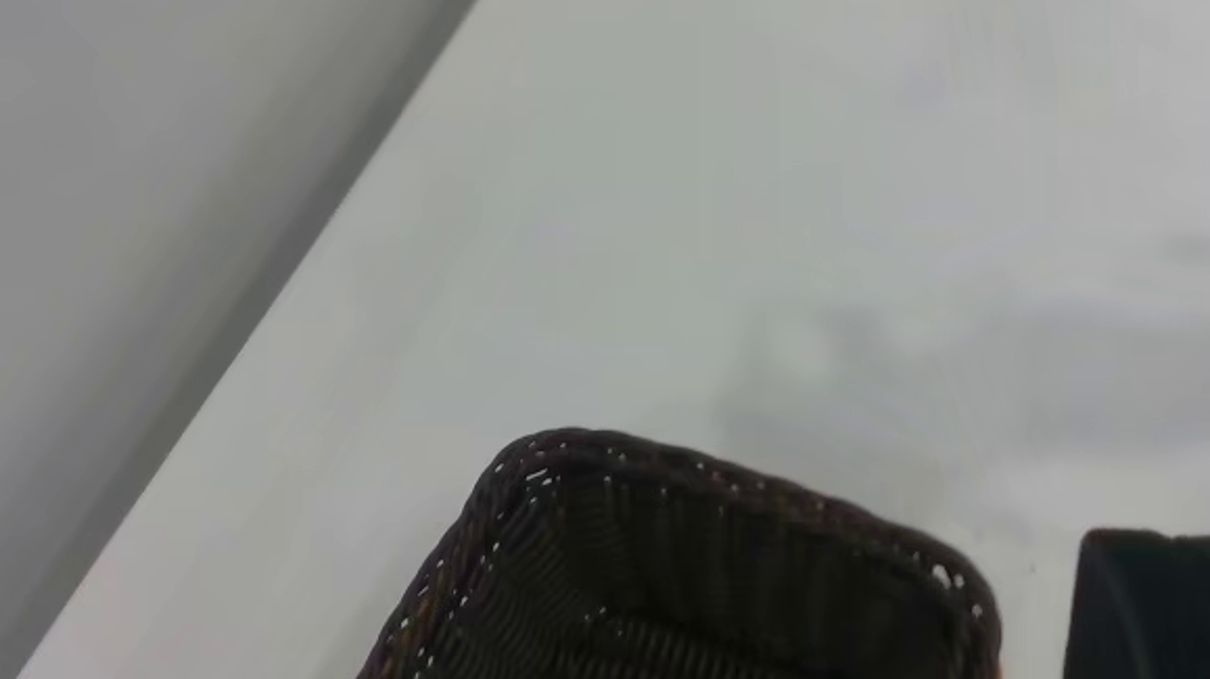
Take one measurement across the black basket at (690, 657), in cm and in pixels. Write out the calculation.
Real span ~ 23.3 cm
Opposite edges: (385, 625), (999, 625)
Span in the image = 999 - 385 = 614 px
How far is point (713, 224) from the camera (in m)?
0.755
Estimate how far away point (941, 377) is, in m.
0.670
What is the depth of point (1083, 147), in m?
0.749
